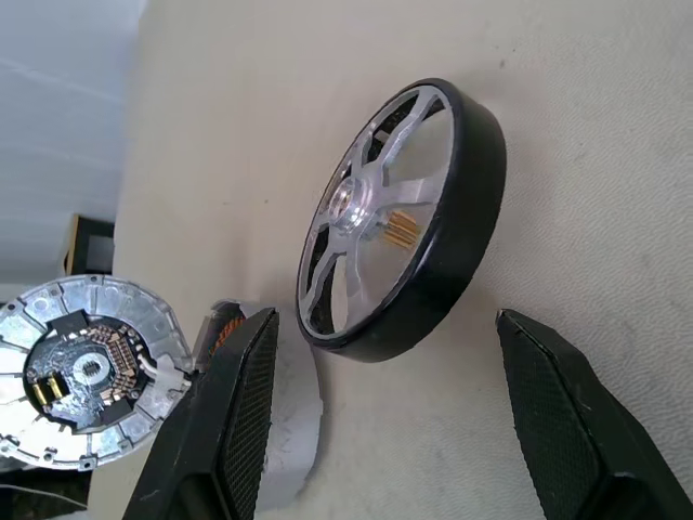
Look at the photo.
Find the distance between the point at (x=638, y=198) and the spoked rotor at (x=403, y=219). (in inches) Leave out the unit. 2.2
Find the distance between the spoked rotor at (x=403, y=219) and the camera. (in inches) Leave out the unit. 4.6
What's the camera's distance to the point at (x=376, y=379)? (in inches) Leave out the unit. 6.3
